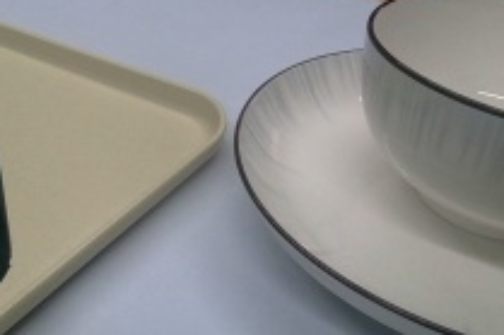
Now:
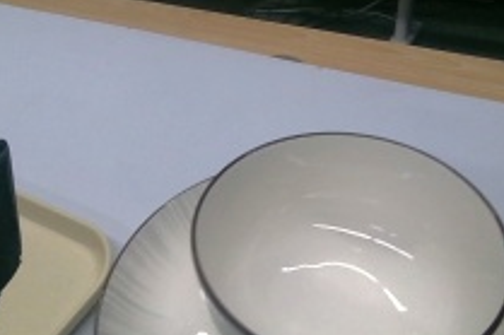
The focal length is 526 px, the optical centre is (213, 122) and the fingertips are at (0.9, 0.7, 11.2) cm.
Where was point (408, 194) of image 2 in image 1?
out of view
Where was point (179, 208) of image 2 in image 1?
[303, 75]
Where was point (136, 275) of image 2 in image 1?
[266, 129]
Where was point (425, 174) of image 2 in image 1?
out of view
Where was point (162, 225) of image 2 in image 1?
[287, 88]
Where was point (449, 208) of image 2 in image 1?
out of view
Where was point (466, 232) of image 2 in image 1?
out of view
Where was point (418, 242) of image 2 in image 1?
out of view
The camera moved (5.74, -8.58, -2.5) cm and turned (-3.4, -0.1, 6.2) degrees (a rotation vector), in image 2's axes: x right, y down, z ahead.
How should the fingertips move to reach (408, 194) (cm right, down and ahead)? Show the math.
Same point in image 1: out of view, so can't triangulate
Depth ≈ 22.6 cm
Right of the camera = (x - centre x) × depth / focal length = (408 - 213) × 22.6 / 526 = 8.4 cm
Down from the camera = (y - centre y) × depth / focal length = (194 - 122) × 22.6 / 526 = 3.1 cm
From the fingertips = (right, down, depth) - fingertips = (8.4, 3.1, 22.6) - (0.9, 0.7, 11.2) = (7.5, 2.4, 11.4) cm
Would the fingertips close on that exact spot? no
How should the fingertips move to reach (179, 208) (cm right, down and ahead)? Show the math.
Same point in image 1: (303, 75)
Lens distortion: small
Corrected for the turn = (303, 75) rotated by (3.4, 0.1, -6.2) degrees = (297, 34)
Disparity in y = 34 - 208 = -174 px
Pixels from centre = 34 - 122 = -88 px
Depth = (focal length × move down - pixels from centre × move ahead) / disparity = (526 × (-8.58) - (-88) × (-2.5)) / (-174) = (-4513.08 - 220) / (-174) = -4733.08 / (-174) = 27.2 cm
Right of the camera = (x - centre x) × depth / focal length = (179 - 213) × 27.2 / 526 = -1.8 cm
Down from the camera = (y - centre y) × depth / focal length = (208 - 122) × 27.2 / 526 = 4.4 cm
From the fingertips = (right, down, depth) - fingertips = (-1.8, 4.4, 27.2) - (0.9, 0.7, 11.2) = (-2.7, 3.7, 16.0) cm
Would the fingertips close on that exact spot? no
